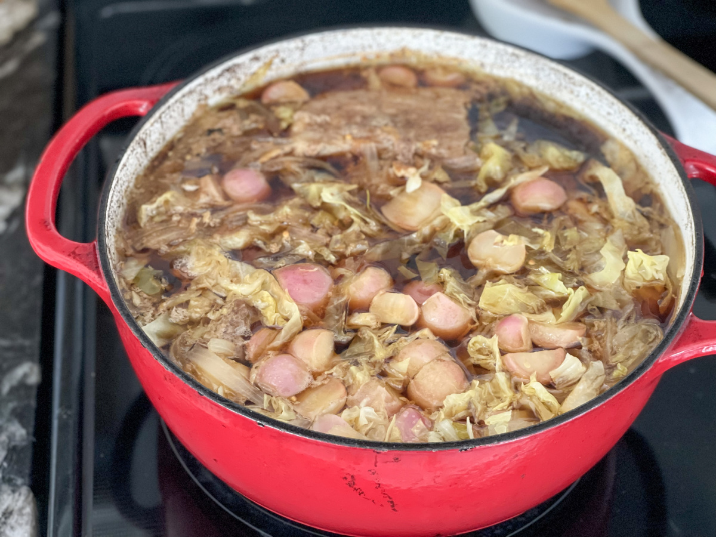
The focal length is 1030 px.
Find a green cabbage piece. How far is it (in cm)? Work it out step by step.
Position in the image: (246, 287)
Edge pixels: (190, 250), (301, 326)
Span in pixels = √((301 - 190)² + (326 - 250)²) = 135 px
Real span ≈ 6.3 cm
Depth = focal length × real span / span in pixels = 1030 × 6.3 / 135 = 48.1 cm
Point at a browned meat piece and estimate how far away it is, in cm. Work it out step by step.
Position in the image: (383, 123)
Edge pixels: (292, 126), (466, 120)
Span in pixels = √((466 - 292)² + (126 - 120)²) = 174 px
Real span ≈ 9.7 cm
Depth = focal length × real span / span in pixels = 1030 × 9.7 / 174 = 57.4 cm
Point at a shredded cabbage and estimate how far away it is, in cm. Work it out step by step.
Position in the image: (509, 299)
Edge pixels: (480, 296), (545, 305)
Span in pixels = √((545 - 480)² + (305 - 296)²) = 66 px
Real span ≈ 3.0 cm
Depth = focal length × real span / span in pixels = 1030 × 3.0 / 66 = 46.8 cm
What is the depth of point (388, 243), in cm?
50.9
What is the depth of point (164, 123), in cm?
54.6
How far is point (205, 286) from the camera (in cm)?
48.7
